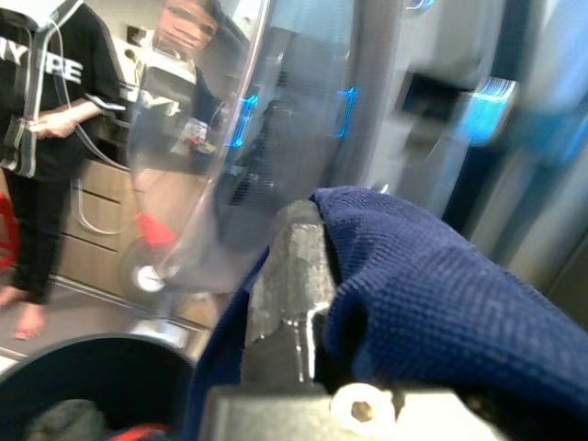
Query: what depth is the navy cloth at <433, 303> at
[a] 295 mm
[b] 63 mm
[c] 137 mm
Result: b
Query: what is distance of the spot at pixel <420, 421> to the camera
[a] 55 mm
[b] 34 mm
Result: a
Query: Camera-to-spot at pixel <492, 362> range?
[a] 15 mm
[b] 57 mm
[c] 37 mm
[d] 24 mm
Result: b
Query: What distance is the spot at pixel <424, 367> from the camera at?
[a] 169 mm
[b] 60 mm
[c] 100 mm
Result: b
